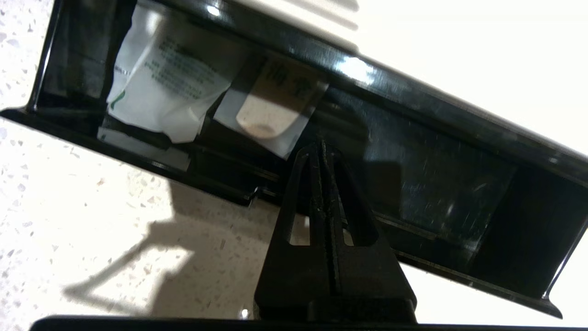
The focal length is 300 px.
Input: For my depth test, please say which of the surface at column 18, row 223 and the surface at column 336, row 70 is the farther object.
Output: The surface at column 18, row 223
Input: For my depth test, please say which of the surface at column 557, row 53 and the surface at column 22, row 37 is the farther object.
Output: The surface at column 22, row 37
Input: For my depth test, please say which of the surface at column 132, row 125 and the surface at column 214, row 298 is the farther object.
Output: The surface at column 214, row 298
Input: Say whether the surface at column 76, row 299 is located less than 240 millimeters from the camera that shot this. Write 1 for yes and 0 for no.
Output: 1
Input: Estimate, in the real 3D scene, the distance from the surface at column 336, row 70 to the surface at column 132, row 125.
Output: 91 millimeters
